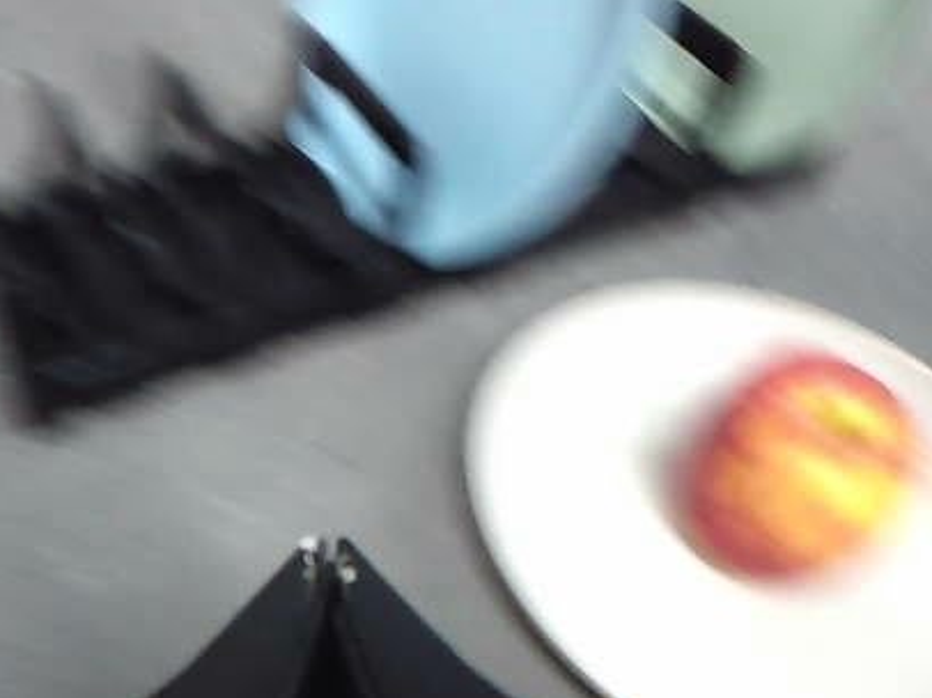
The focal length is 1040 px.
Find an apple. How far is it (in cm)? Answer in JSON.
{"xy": [797, 467], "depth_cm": 32.6}
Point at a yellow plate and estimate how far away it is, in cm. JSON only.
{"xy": [609, 572], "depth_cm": 36.2}
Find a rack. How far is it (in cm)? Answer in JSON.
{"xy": [152, 260], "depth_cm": 44.1}
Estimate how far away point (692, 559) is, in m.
0.368
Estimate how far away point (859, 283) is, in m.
0.478
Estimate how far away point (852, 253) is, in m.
0.492
